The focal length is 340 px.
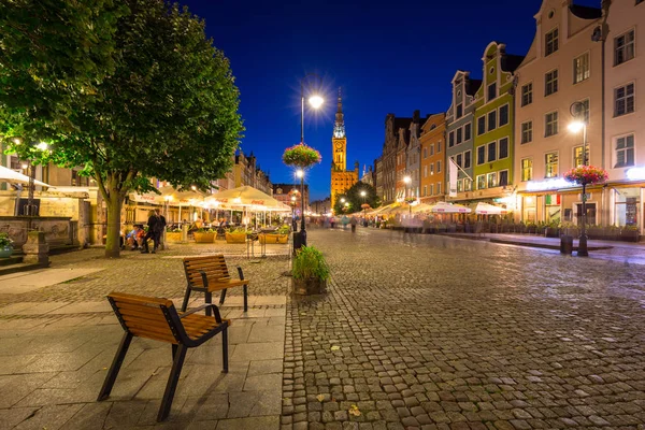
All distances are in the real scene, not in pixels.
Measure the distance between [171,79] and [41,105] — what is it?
555 cm

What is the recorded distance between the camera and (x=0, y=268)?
31.7 feet

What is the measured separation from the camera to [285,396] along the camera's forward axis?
129 inches

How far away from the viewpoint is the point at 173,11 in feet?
39.2

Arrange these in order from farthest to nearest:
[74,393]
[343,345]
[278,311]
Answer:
[278,311] → [343,345] → [74,393]

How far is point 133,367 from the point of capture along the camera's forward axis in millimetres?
3818

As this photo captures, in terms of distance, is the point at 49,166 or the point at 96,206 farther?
the point at 49,166

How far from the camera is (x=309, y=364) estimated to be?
156 inches

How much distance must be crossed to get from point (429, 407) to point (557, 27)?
119ft

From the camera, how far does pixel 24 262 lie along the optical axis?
10.6 metres

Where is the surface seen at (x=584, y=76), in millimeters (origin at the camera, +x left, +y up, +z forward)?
(-19910, 10507, 26047)

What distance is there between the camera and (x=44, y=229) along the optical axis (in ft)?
47.0

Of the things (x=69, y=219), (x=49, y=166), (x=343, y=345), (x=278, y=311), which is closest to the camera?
(x=343, y=345)

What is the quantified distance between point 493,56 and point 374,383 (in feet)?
140

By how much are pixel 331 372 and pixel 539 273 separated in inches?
368

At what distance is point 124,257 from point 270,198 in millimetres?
7501

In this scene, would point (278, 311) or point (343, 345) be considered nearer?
point (343, 345)

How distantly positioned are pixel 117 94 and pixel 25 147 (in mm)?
3969

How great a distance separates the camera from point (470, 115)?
40.9 m

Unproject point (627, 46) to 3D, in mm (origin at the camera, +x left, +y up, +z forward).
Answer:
(-20302, 11207, 22812)

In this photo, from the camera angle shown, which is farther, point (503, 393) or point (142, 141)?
point (142, 141)

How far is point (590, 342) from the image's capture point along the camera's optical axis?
4641 millimetres

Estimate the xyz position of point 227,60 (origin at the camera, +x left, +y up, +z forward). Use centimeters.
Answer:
(412, 669, 1484)
